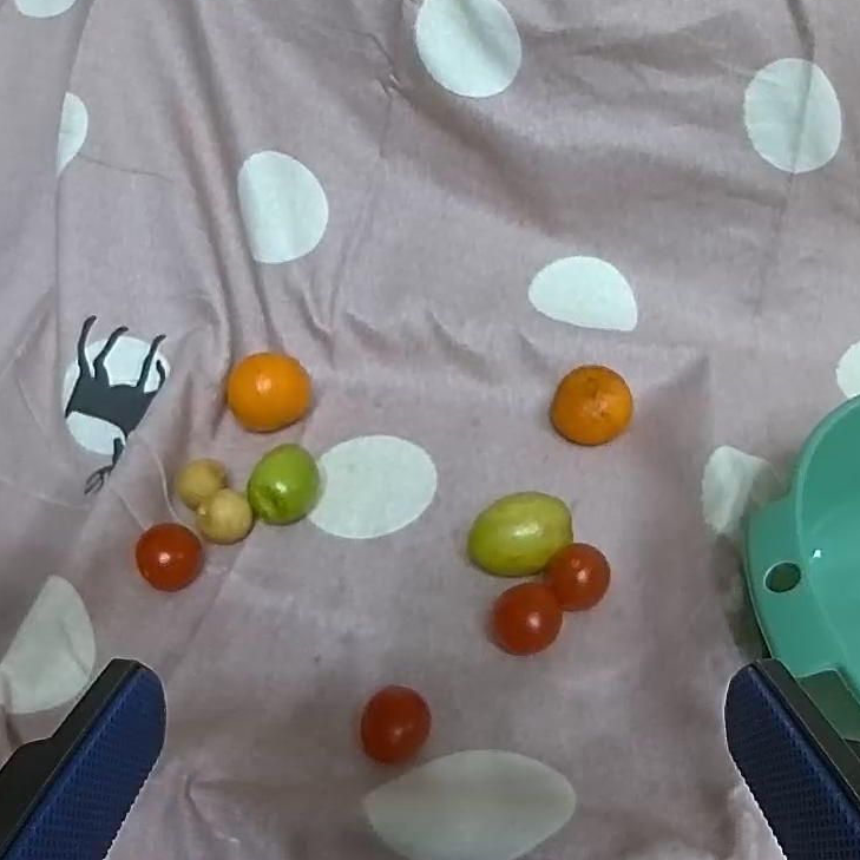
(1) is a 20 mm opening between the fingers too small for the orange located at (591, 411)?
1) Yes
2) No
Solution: 1) Yes
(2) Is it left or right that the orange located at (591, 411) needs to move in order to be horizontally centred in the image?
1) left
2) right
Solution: 1) left
